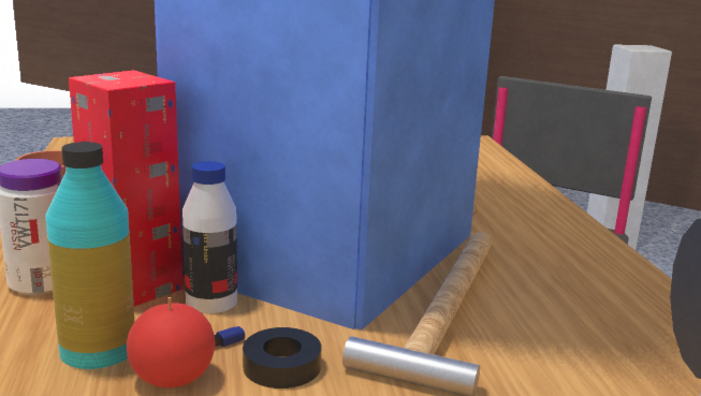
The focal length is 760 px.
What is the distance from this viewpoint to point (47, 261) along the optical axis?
2.404 feet

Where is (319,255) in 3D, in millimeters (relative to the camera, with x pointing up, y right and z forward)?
(-53, -29, 703)

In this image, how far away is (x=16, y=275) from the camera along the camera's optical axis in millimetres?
733

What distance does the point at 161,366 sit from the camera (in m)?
0.58

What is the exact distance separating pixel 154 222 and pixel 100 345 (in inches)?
5.49

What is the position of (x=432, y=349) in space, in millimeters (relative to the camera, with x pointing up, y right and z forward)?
(-128, 69, 643)

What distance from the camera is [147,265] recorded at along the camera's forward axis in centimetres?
73.0

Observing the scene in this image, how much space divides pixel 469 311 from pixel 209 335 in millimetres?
272

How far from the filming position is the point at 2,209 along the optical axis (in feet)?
2.35

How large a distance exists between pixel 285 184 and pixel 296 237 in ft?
0.17

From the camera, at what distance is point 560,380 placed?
2.099 ft

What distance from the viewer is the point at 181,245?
78.7 centimetres

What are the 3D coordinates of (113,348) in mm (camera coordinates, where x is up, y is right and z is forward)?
(-124, -195, 630)

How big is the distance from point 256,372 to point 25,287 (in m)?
0.27

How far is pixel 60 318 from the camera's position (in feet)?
2.03

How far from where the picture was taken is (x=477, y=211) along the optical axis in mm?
1018

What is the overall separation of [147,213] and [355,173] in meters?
0.20
